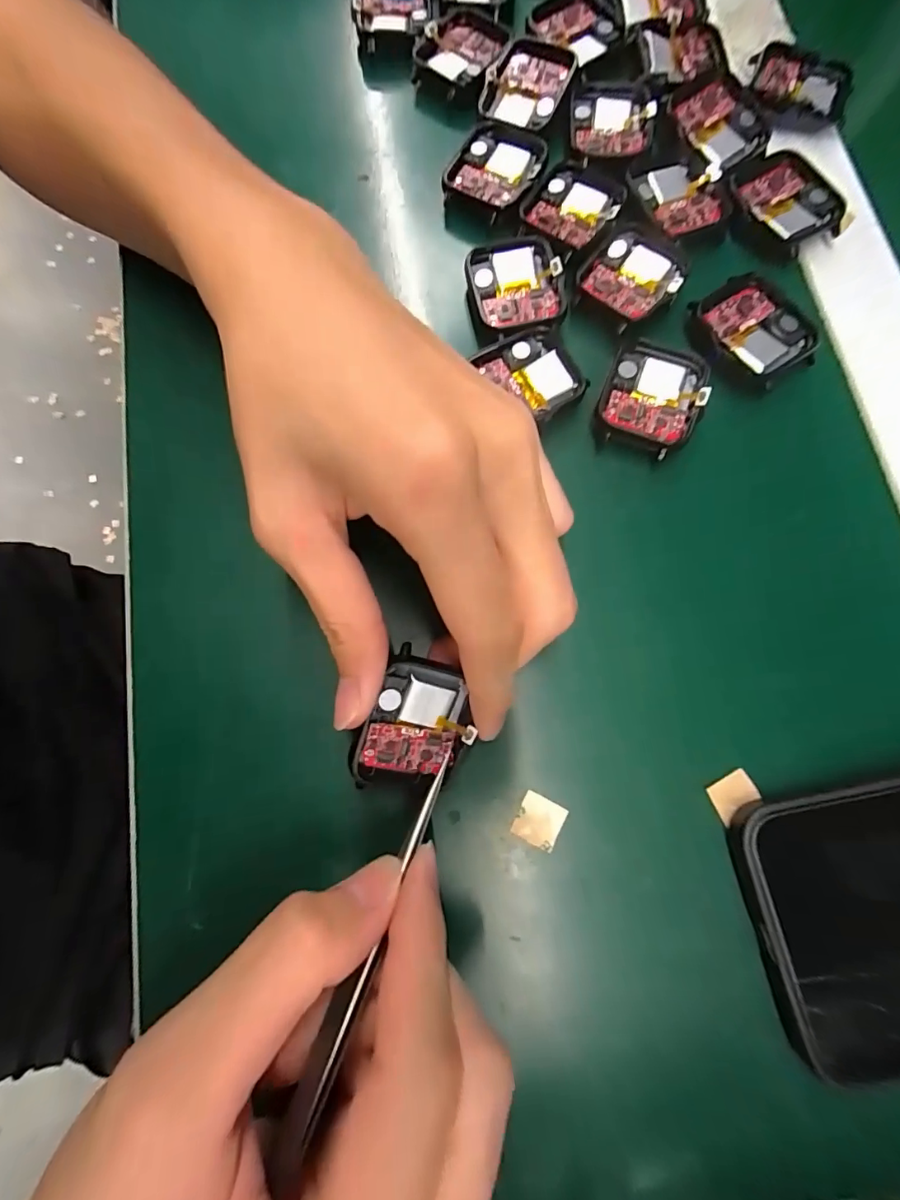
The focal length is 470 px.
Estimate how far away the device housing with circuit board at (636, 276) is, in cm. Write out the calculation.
Endpoints: (595, 249), (675, 298)
Actual size ~ 3.9 cm
Size in the image = sqrt((675 - 595)**2 + (298 - 249)**2) = 94 px
Distance = focal length * actual size / size in the image = 470 * 3.9 / 94 = 19.5 cm
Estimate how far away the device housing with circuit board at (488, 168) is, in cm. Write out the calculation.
Endpoints: (503, 126), (447, 209)
Actual size ~ 4.4 cm
Size in the image = sqrt((503 - 447)**2 + (209 - 126)**2) = 100 px
Distance = focal length * actual size / size in the image = 470 * 4.4 / 100 = 20.7 cm
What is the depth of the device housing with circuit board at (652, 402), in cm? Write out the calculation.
Endpoints: (693, 353), (657, 461)
Actual size ~ 4.4 cm
Size in the image = sqrt((693 - 657)**2 + (461 - 353)**2) = 114 px
Distance = focal length * actual size / size in the image = 470 * 4.4 / 114 = 18.1 cm
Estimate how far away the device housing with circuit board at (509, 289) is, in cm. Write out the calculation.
Endpoints: (466, 298), (564, 274)
Actual size ~ 4.2 cm
Size in the image = sqrt((564 - 466)**2 + (298 - 274)**2) = 101 px
Distance = focal length * actual size / size in the image = 470 * 4.2 / 101 = 19.5 cm
